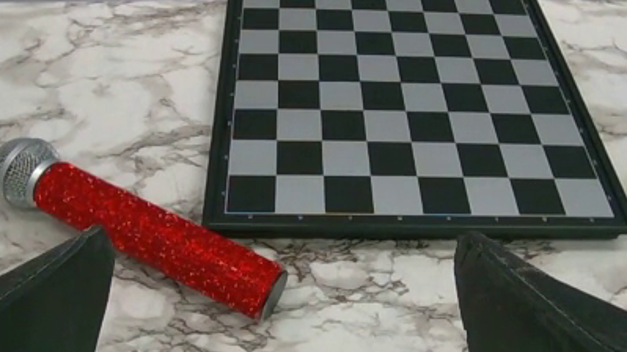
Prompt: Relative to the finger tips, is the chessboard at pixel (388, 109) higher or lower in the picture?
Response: In the picture, the chessboard at pixel (388, 109) appears higher than the finger tips.

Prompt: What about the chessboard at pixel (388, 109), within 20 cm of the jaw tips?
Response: No.

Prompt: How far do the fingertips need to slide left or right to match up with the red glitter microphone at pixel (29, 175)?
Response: Looks like 18.7 cm left.

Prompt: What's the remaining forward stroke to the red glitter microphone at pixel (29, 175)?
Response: Around 19.0 cm forward.

